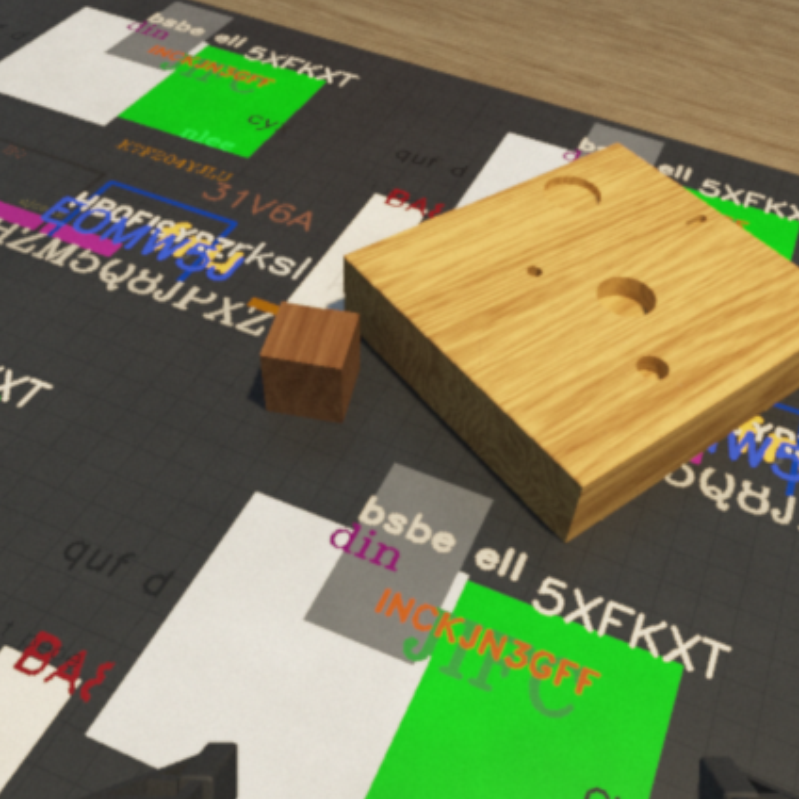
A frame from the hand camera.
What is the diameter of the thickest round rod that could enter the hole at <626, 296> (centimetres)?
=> 2.3 cm
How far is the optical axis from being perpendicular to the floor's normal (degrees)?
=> 47°
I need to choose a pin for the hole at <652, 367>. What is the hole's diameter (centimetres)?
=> 1.2 cm
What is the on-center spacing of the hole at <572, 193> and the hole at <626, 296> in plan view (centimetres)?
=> 6.5 cm
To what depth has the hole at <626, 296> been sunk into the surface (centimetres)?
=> 1.0 cm
